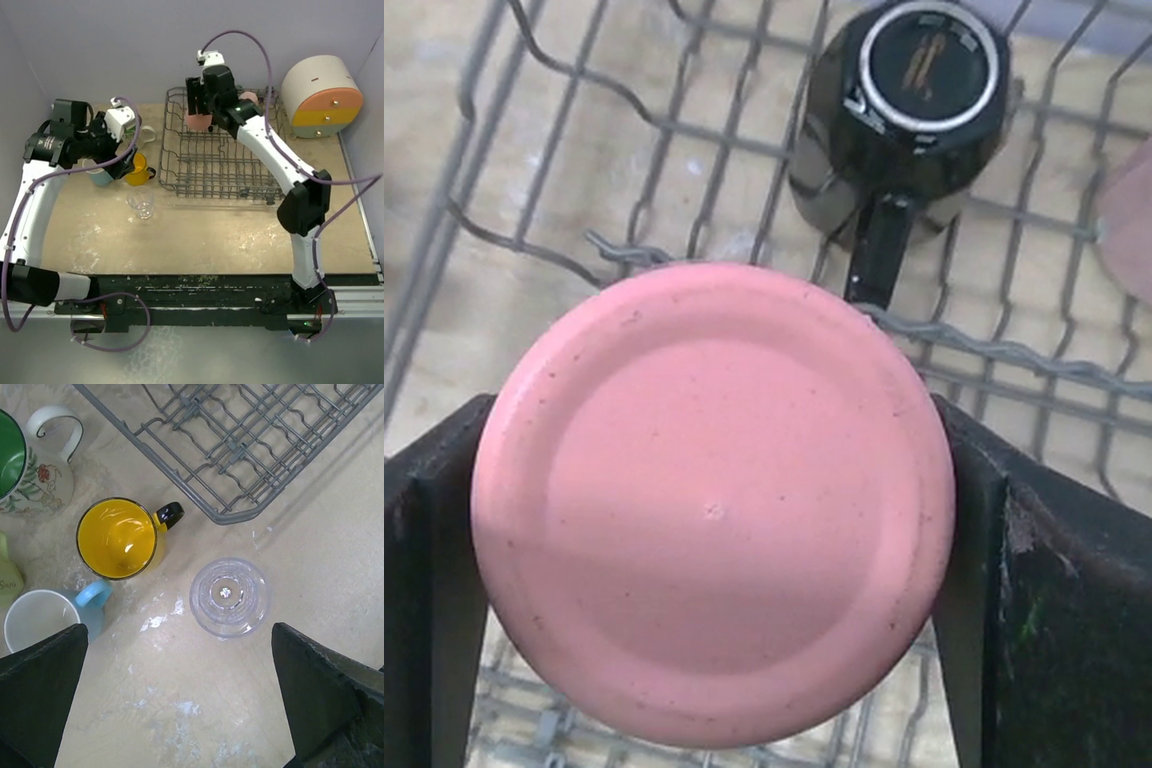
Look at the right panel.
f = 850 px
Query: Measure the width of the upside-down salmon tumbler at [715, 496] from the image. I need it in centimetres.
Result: 6
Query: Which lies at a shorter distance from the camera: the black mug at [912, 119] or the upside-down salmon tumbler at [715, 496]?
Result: upside-down salmon tumbler
